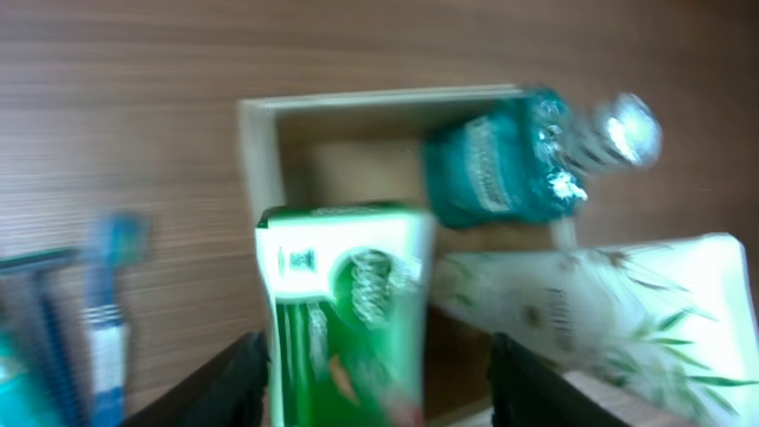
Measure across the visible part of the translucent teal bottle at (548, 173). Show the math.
Real size: about 7.4 cm
Edges: (513, 98), (568, 215)
Size in the image = sqrt((568 - 513)^2 + (215 - 98)^2) = 129 px
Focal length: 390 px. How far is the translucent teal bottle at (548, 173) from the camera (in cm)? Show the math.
Depth = focal length * real size / size in the image = 390 * 7.4 / 129 = 22.4 cm
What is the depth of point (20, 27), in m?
0.233
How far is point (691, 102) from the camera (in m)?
0.474
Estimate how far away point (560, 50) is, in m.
0.396
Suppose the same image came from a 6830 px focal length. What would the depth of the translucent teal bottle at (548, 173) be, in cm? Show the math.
Depth = focal length * real size / size in the image = 6830 * 7.4 / 129 = 391.8 cm
